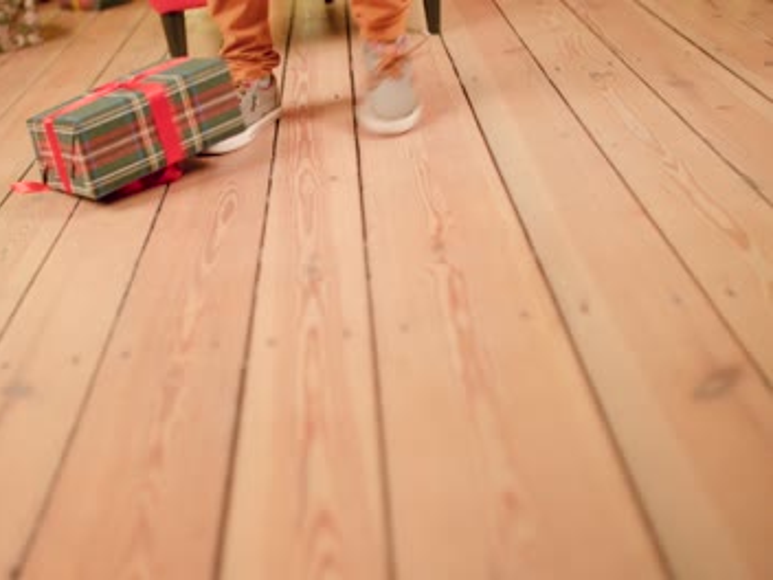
### Along its longest axis, how long is the striped present at (135, 126)?
a: 58 centimeters
b: 28 centimeters
b

### how far apart the shoe sole at (242, 137) and the striped present at (135, 126)
a: 12 centimeters
b: 19 centimeters
c: 8 centimeters
d: 30 centimeters
b

